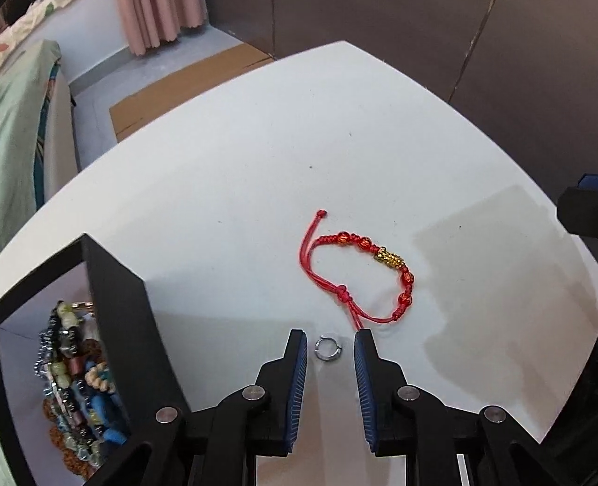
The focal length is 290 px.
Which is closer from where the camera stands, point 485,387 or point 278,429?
point 278,429

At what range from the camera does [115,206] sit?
0.18 meters

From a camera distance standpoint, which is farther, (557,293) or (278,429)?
(557,293)

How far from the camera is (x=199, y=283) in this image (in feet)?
0.50

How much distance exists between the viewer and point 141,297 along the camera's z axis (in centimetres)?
13.8

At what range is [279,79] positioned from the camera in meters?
0.23

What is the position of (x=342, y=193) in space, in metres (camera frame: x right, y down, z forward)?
(0.026, -0.031, 0.175)

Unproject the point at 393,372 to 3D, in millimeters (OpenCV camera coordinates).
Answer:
(32, 44, 87)

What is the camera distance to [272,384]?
0.08 m

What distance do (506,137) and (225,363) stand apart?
25.13 inches

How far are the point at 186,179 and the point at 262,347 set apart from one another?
4.75 inches

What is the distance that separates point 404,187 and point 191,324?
15.2cm

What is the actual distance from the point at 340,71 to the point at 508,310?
0.787 feet

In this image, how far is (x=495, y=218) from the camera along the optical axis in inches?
6.46

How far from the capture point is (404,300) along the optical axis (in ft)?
0.47

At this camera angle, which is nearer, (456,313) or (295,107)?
(456,313)

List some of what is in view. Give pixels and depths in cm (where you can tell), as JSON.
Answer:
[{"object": "black jewelry box", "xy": [92, 336]}, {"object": "red cord bracelet", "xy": [364, 277]}, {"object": "small silver ring", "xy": [329, 349]}, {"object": "white table", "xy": [280, 149], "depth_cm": 19.2}]

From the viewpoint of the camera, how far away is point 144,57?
1.16 metres
